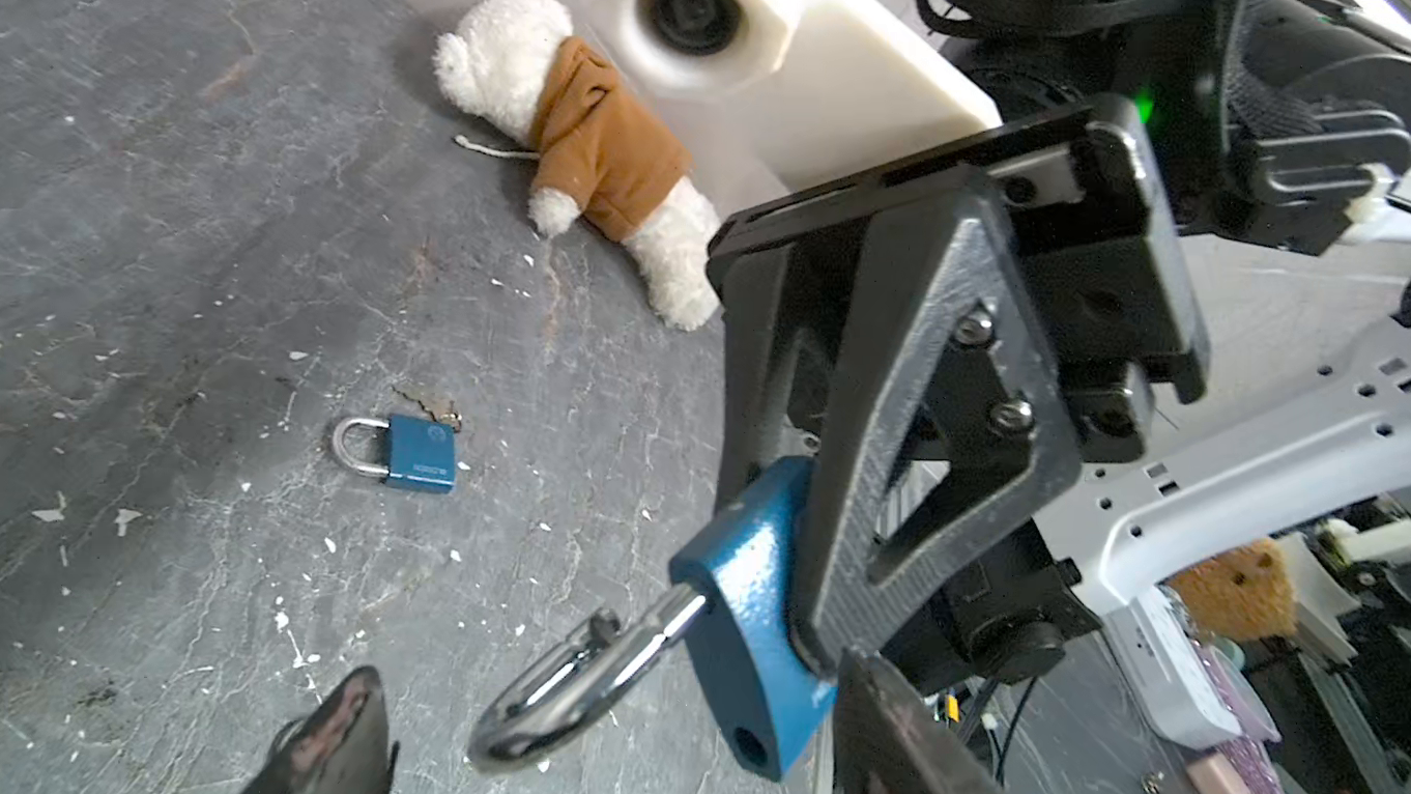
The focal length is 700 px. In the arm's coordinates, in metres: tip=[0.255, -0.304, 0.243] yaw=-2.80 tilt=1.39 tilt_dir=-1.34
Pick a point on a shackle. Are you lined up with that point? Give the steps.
Shackle: pixel (563, 685)
Going straight down, the gripper lands at: (608, 722)
Error right in the image: about -0.006 m
Error up in the image: about 0.004 m
Image right, in the arm's axes = (cos(yaw), sin(yaw)) = (cos(-2.80), sin(-2.80)) = (-0.942, -0.335)
Image up, in the arm's axes = (-sin(yaw), cos(yaw)) = (0.335, -0.942)
Move = error right * image right + error up * image up = -0.006 * (-0.942, -0.335) + 0.004 * (0.335, -0.942) = (0.007, -0.002) m
New position = tip + move = (0.255, -0.304) + (0.007, -0.002) = (0.262, -0.306) m
Distance to move = sqrt(0.007^2 + (-0.002)^2) = 0.007 m
Lined up (within 0.02 m)? 0.007 < 0.02, so yes
